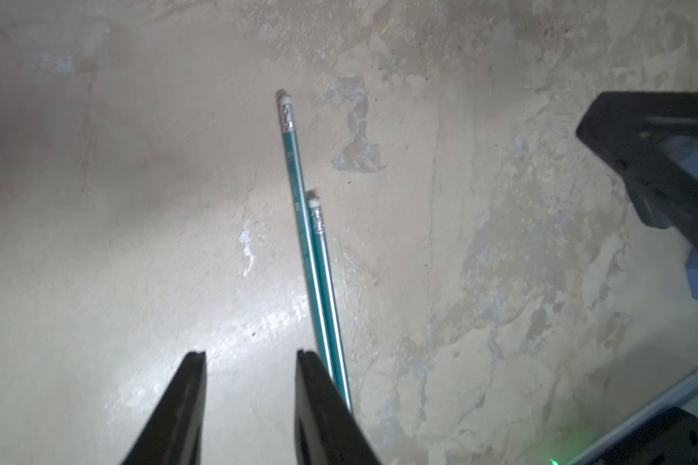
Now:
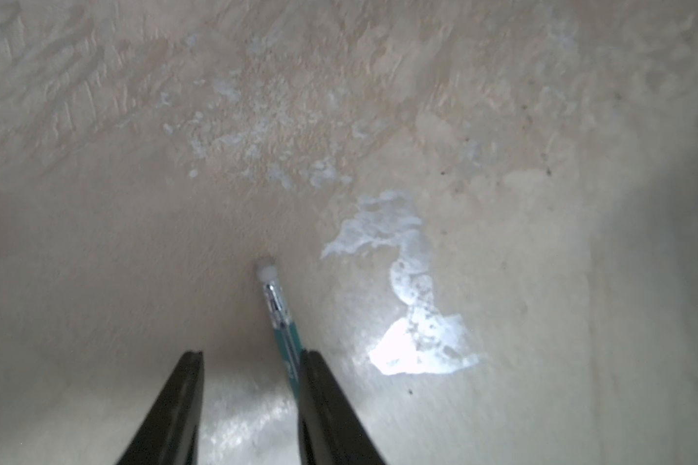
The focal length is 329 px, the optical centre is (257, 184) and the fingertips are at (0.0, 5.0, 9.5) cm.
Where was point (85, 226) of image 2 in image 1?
[178, 58]
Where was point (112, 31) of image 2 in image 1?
out of view
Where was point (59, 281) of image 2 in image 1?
[156, 89]
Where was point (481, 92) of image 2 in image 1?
[402, 30]
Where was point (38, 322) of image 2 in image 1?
[137, 114]
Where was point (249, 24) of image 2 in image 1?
out of view
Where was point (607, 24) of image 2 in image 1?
[459, 11]
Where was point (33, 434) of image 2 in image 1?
[124, 186]
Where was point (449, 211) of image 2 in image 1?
[379, 89]
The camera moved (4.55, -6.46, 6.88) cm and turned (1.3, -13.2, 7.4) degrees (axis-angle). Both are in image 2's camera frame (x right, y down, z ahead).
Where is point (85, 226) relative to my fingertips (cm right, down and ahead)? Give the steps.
In image 1: (178, 58)
Lens distortion: small
Corrected for the turn = (178, 58) rotated by (-1.3, 13.2, -7.4) degrees = (241, 76)
Disparity in x = 241 − 85 = 156 px
Pixels from centre = 241 − 257 = -16 px
Depth = (focal length × move right − pixels from centre × move ahead) / disparity = (329 × 4.55 − (-16) × 6.88) / 156 = (1496.95 − (-110.08)) / 156 = 1607.03 / 156 = 10.3 cm
Right of the camera = (x − centre x) × depth / focal length = (85 − 257) × 10.3 / 329 = -5.4 cm
Down from the camera = (y − centre y) × depth / focal length = (226 − 184) × 10.3 / 329 = 1.3 cm
Offset = (right, down, depth) − fingertips = (-5.4, 1.3, 10.3) − (0.0, 5.0, 9.5) = (-5.4, -3.7, 0.8) cm
Would the fingertips close on that exact spot? no
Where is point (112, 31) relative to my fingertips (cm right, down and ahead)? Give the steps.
In image 1: out of view, so can't triangulate
Depth ≈ 10.1 cm
Right of the camera ≈ -4.4 cm
Down from the camera ≈ -4.4 cm
Offset = (right, down, depth) − fingertips = (-4.4, -4.4, 10.1) − (0.0, 5.0, 9.5) = (-4.4, -9.4, 0.6) cm
Would the fingertips close on that exact spot? no
